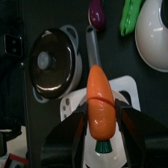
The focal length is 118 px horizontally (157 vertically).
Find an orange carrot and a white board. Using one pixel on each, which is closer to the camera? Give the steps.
Orange carrot: at (101, 102), depth ≈ 13.0 cm
White board: at (133, 90), depth ≈ 23.6 cm
Compare the depths: 13.0 < 23.6
Answer: orange carrot
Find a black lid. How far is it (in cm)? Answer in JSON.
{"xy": [52, 63], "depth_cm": 23.3}
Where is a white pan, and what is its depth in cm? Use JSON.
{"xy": [113, 163], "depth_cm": 24.5}
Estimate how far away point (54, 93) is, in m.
0.24
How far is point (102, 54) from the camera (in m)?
0.28
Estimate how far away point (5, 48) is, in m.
0.30
